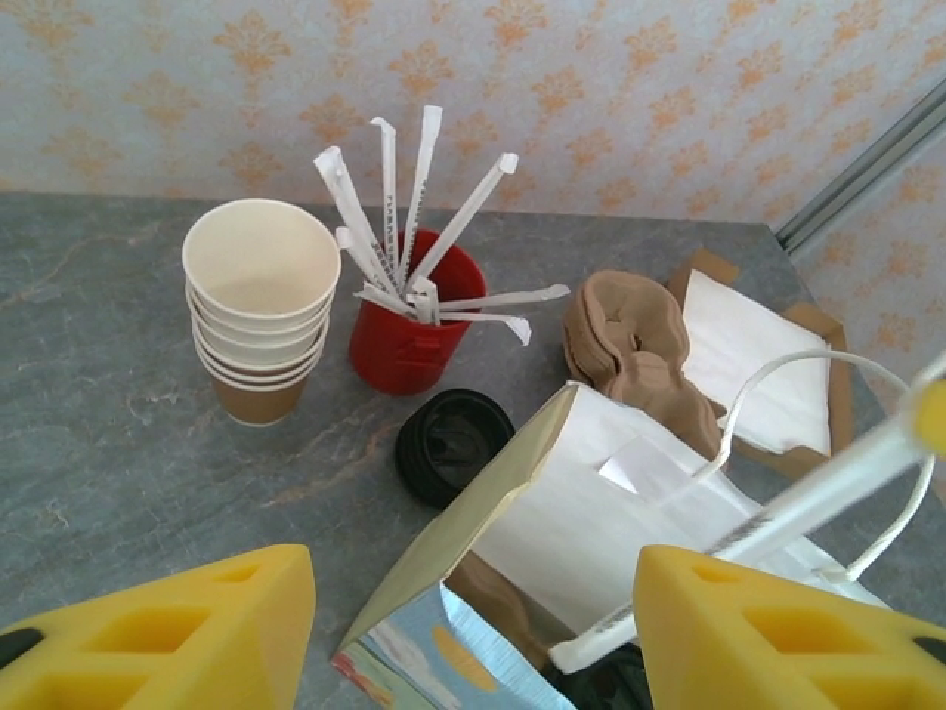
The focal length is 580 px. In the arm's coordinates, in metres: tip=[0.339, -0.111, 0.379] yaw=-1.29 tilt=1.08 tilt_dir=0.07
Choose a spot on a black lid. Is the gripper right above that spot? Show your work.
Black lid: pixel (454, 435)
Going straight down, the gripper lands at: (286, 699)
Gap right in the picture ≈ 0.099 m
Gap up in the picture ≈ 0.187 m
Picture right, in the arm's axes = (cos(yaw), sin(yaw)) = (cos(-1.29), sin(-1.29)) = (0.277, -0.961)
Picture up, in the arm's axes = (-sin(yaw), cos(yaw)) = (0.961, 0.277)
Move = gap right * picture right + gap up * picture up = 0.099 * (0.277, -0.961) + 0.187 * (0.961, 0.277) = (0.207, -0.043) m
Goal = tip + move = (0.339, -0.111) + (0.207, -0.043) = (0.546, -0.154) m
Length of the move = sqrt(0.207^2 + (-0.043)^2) = 0.211 m
Lined up (within 0.02 m)? 0.211 >= 0.02, so no
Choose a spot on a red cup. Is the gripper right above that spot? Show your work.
Red cup: pixel (399, 354)
Going straight down, the gripper lands at: (286, 699)
Gap right in the picture ≈ 0.043 m
Gap up in the picture ≈ 0.234 m
Picture right, in the arm's axes = (cos(yaw), sin(yaw)) = (cos(-1.29), sin(-1.29)) = (0.277, -0.961)
Picture up, in the arm's axes = (-sin(yaw), cos(yaw)) = (0.961, 0.277)
Move = gap right * picture right + gap up * picture up = 0.043 * (0.277, -0.961) + 0.234 * (0.961, 0.277) = (0.237, 0.023) m
Goal = tip + move = (0.339, -0.111) + (0.237, 0.023) = (0.576, -0.088) m
Length of the move = sqrt(0.237^2 + 0.023^2) = 0.238 m
Lined up (within 0.02 m)? 0.238 >= 0.02, so no
